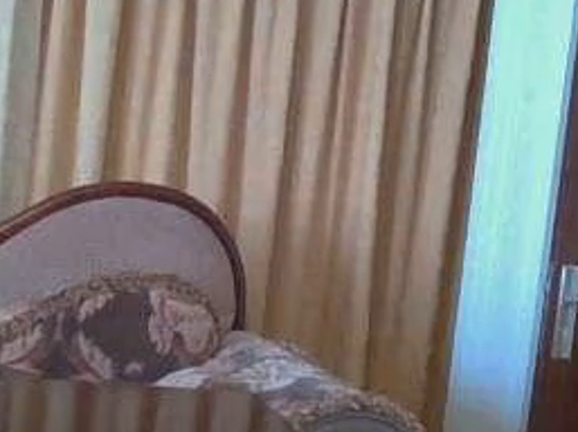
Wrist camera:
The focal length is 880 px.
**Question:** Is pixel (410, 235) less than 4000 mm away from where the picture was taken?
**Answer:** Yes

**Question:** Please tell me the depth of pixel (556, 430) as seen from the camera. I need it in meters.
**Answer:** About 2.222 m

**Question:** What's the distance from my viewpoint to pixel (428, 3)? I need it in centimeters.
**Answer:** About 313.7 cm

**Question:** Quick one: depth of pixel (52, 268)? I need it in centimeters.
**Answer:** About 215.8 cm

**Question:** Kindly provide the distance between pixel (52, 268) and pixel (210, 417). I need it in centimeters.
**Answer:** About 127.4 cm

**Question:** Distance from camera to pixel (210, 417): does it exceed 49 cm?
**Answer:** Yes

